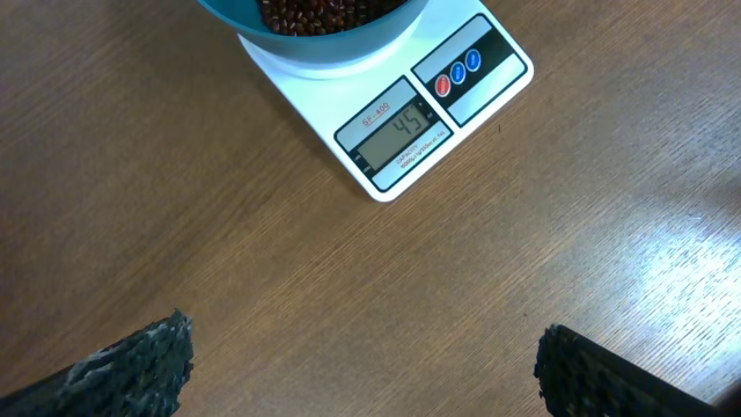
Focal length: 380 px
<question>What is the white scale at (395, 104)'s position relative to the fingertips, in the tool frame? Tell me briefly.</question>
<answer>That's 18 mm right, 21 mm up and 203 mm forward.</answer>
